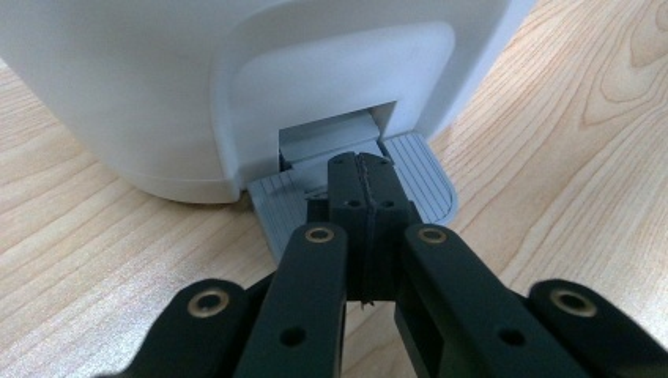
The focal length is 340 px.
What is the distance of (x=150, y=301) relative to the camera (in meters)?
0.10

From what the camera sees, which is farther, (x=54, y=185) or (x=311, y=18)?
(x=54, y=185)

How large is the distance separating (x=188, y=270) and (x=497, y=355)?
92mm

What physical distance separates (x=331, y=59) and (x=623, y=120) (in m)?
0.17

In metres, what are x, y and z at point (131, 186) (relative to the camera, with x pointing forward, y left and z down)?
(0.120, 0.071, -0.001)

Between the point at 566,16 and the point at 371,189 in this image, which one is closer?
the point at 371,189

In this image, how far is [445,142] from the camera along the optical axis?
0.481 feet

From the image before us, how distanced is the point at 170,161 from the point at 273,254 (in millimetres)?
37

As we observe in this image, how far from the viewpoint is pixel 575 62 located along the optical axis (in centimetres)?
18.8

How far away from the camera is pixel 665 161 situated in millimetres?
156

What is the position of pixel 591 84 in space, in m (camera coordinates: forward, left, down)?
(0.179, -0.138, -0.055)

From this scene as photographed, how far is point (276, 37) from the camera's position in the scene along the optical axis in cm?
6.6

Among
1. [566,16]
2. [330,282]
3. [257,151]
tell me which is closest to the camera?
[330,282]

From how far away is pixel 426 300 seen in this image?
0.208ft

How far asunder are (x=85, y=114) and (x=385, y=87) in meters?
0.08

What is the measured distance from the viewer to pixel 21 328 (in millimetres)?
95

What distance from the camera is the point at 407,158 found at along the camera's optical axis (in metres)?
0.12
